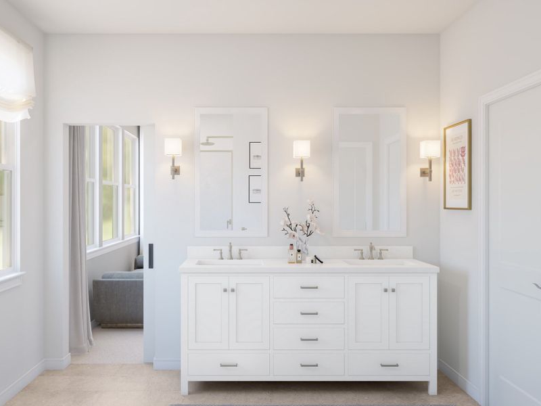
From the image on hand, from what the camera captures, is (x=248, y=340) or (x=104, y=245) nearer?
(x=248, y=340)

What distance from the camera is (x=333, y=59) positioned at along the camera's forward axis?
3748 mm

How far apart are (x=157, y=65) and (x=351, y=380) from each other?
2.99 metres

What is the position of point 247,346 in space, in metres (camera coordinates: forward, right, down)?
(3.17, -0.17, 1.06)

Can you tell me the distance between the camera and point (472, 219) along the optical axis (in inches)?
129

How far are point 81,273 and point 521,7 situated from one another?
163 inches

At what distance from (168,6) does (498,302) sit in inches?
123

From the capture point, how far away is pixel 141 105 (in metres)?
3.64

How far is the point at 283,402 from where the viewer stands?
3062mm

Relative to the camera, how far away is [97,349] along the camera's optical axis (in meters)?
4.03

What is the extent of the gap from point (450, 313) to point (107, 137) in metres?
4.60

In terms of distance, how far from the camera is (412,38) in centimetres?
379

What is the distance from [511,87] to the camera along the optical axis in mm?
2804

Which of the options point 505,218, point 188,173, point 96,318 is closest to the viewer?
point 505,218

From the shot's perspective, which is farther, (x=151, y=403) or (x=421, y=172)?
(x=421, y=172)

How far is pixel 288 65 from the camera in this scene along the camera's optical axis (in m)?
3.73

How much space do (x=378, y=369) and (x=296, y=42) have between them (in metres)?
2.71

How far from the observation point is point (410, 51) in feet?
12.4

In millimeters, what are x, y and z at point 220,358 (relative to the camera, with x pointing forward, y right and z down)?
(3146, -373, 1148)

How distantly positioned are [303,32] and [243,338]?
101 inches

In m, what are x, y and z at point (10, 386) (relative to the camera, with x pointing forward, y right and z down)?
(2.97, -1.87, 1.32)

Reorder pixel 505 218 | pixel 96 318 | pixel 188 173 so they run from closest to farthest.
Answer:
pixel 505 218, pixel 188 173, pixel 96 318

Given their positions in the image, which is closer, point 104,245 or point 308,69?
point 308,69
